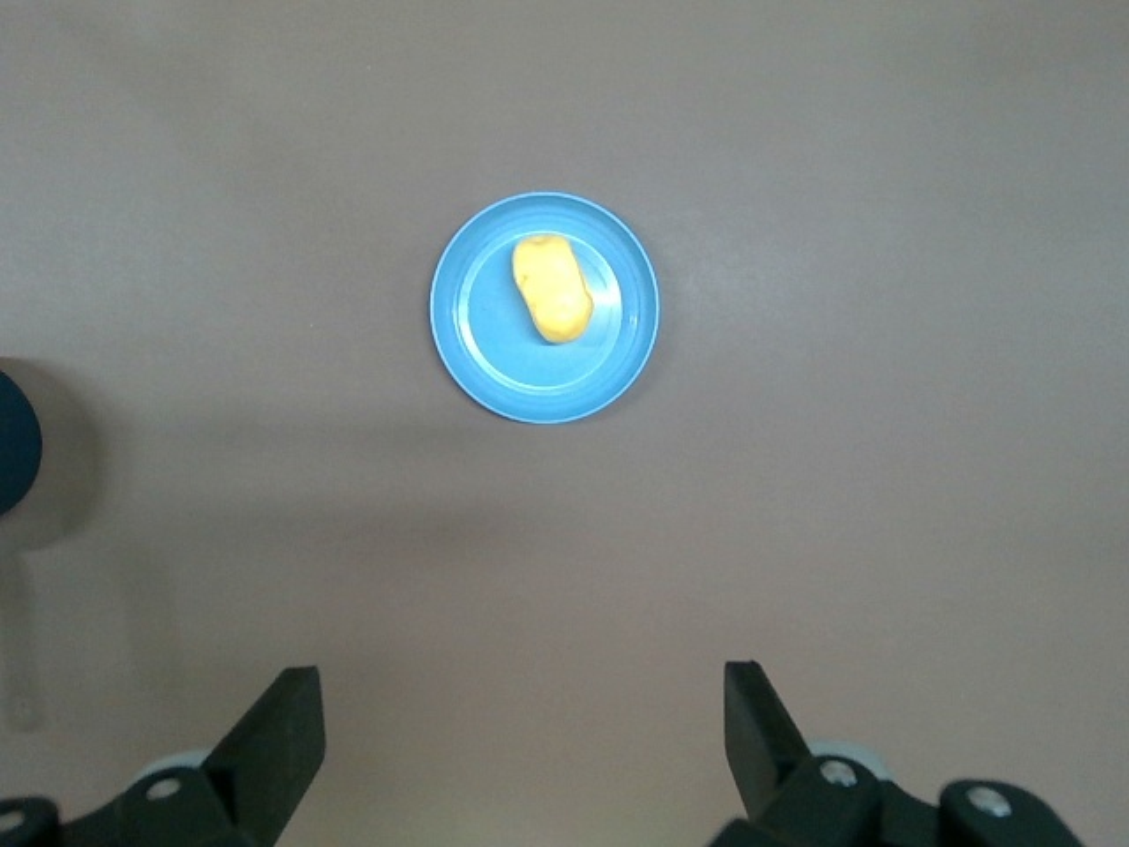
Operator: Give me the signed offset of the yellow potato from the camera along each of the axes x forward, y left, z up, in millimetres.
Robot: (577, 18, 130)
